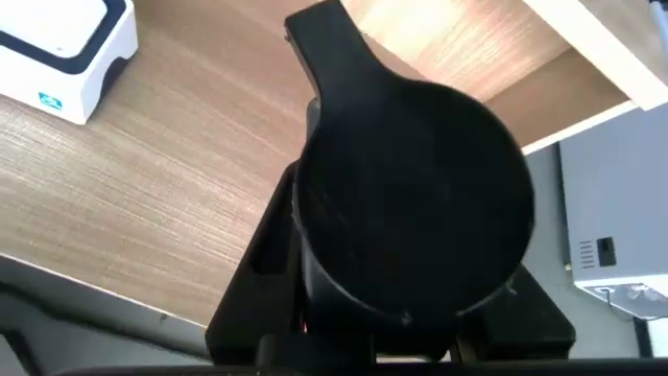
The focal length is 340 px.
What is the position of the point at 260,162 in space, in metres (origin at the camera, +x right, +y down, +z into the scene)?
(-0.087, -0.029, 0.399)

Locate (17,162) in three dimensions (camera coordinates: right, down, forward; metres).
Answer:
(-0.270, -0.021, 0.285)

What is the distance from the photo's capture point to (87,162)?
1.023 ft

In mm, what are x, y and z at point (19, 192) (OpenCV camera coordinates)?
(-263, 4, 280)

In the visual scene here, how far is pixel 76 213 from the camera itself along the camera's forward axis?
0.295 m

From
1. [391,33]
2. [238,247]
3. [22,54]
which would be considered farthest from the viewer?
[391,33]

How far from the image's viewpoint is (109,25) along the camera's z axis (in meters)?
0.305

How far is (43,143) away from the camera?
0.982ft

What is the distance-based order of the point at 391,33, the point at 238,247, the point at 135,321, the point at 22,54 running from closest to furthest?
the point at 22,54, the point at 238,247, the point at 391,33, the point at 135,321

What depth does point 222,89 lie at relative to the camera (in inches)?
15.98

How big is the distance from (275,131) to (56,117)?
0.708ft

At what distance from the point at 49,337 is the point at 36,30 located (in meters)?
0.743

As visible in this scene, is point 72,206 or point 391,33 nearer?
point 72,206

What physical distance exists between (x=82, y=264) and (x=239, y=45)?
30.7 cm

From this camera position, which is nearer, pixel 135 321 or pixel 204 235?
pixel 204 235

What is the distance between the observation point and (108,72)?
32.2 cm

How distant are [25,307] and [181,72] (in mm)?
720

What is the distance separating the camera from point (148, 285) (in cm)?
30.5

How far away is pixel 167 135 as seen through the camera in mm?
357

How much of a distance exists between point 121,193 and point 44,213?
59mm

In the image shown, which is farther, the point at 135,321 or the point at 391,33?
the point at 135,321

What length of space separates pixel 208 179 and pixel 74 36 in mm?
168

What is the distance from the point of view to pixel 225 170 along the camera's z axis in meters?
0.376
